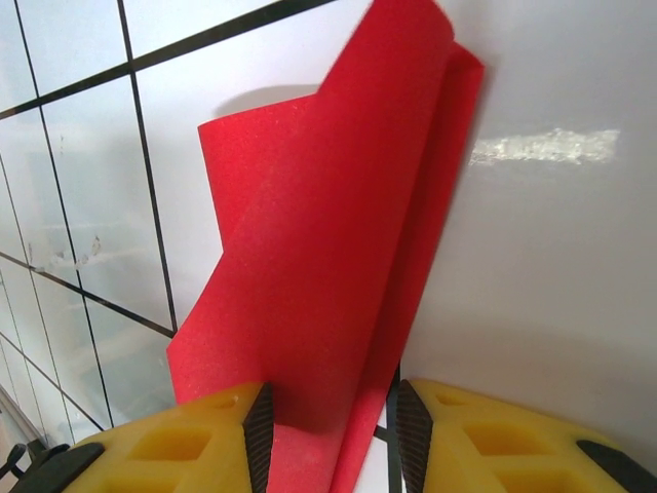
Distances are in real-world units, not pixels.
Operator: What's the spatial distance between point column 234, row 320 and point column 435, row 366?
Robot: 4 centimeters
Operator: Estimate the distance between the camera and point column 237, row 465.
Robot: Roughly 7 centimeters from the viewpoint.
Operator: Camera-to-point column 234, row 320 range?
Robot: I'd estimate 9 centimeters.
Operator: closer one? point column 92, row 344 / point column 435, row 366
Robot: Closer: point column 435, row 366
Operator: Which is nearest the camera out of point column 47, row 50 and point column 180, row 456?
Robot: Looks like point column 180, row 456.
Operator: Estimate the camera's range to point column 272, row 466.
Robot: 10 centimeters, roughly.
